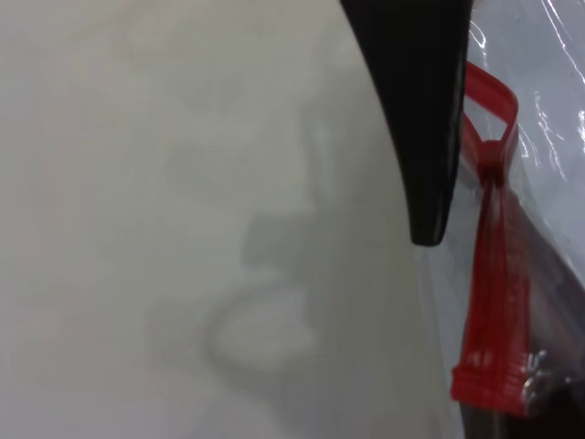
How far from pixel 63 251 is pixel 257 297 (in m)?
0.085

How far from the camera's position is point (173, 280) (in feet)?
0.731

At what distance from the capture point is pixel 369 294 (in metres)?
0.212

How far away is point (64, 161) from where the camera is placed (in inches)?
10.04

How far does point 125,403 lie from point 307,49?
17.7 cm

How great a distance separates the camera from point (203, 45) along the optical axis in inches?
10.99

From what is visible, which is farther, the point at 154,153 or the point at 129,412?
the point at 154,153

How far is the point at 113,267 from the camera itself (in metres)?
0.228

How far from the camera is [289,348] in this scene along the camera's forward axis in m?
0.206

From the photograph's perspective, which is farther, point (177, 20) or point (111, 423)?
point (177, 20)

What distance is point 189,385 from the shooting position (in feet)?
0.667

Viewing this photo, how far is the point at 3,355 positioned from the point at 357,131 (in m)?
0.169

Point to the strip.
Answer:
(491, 170)

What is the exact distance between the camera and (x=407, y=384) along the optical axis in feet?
0.644

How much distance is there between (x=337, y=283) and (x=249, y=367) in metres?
0.046

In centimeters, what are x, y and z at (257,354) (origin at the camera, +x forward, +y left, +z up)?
(20.6, 1.5, -4.7)

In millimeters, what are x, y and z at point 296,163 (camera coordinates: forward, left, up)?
(242, 1, 27)
